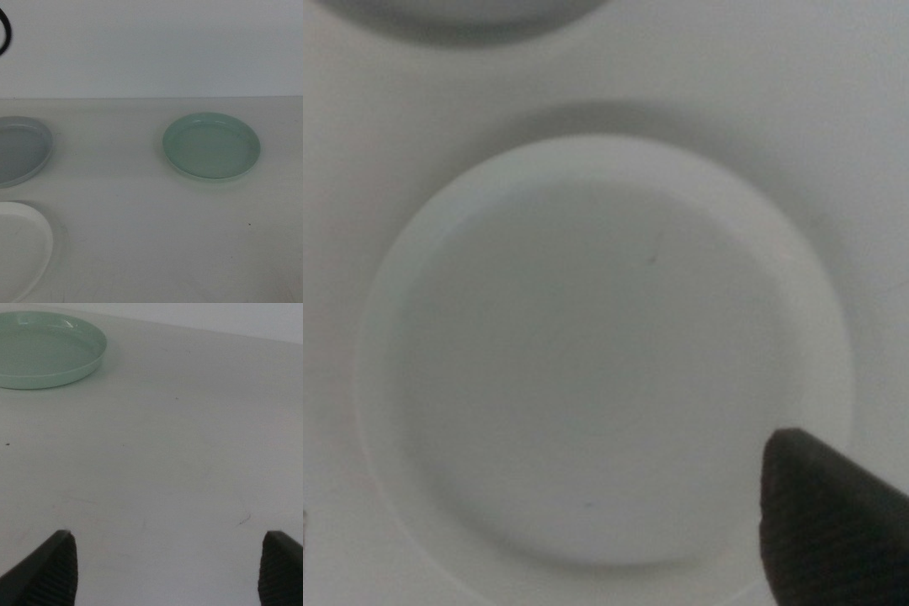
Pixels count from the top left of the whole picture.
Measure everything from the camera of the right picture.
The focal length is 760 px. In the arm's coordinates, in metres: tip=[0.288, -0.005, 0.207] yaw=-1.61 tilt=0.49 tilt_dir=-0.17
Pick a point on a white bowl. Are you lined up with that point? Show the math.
White bowl: at (603, 344)
Spot straight below the gripper: (492, 440)
Gap right in the image ≈ 0.045 m
Gap up in the image ≈ 0.037 m
Image right, in the arm's axes = (cos(yaw), sin(yaw)) = (cos(-1.61), sin(-1.61)) = (-0.039, -0.999)
Image up, in the arm's axes = (-sin(yaw), cos(yaw)) = (0.999, -0.039)
Move = gap right × image right + gap up × image up = 0.045 × (-0.039, -0.999) + 0.037 × (0.999, -0.039) = (0.035, -0.046) m
New position = tip + move = (0.288, -0.005) + (0.035, -0.046) = (0.323, -0.051) m
Length of the move = √(0.035² + (-0.046)²) = 0.058 m
Lined up (within 0.02 m)? 0.058 ≥ 0.02, so no
